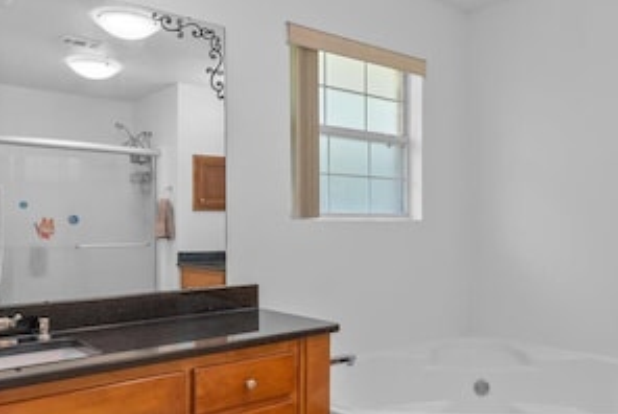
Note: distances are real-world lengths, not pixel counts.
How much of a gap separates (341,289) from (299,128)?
2.63ft

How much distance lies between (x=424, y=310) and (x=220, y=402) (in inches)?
66.8

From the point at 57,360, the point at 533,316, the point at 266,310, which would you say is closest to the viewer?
the point at 57,360

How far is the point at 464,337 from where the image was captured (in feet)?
11.6

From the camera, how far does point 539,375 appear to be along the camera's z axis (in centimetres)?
303

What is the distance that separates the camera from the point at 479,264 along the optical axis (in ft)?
11.8

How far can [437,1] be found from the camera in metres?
3.50

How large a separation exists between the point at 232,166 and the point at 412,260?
3.92ft

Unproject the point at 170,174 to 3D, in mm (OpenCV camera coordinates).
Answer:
(-516, -121, 2519)

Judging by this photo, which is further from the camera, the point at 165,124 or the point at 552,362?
the point at 552,362

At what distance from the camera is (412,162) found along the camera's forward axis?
3.50 meters

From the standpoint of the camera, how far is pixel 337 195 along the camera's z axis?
3.28 m

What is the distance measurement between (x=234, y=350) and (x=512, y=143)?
2.11m

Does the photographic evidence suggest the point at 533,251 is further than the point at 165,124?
Yes

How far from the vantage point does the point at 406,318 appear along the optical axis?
3.33 meters

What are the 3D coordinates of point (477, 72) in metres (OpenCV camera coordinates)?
(1.00, -0.79, 3.62)

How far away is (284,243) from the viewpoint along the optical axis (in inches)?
113

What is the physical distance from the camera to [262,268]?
2795 mm

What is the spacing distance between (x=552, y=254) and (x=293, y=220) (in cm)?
140

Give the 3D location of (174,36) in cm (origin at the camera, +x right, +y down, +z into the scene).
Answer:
(-51, -66, 256)

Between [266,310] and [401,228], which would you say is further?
[401,228]

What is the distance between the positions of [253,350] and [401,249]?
146cm

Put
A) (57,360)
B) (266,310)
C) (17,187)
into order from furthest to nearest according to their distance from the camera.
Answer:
(266,310), (17,187), (57,360)
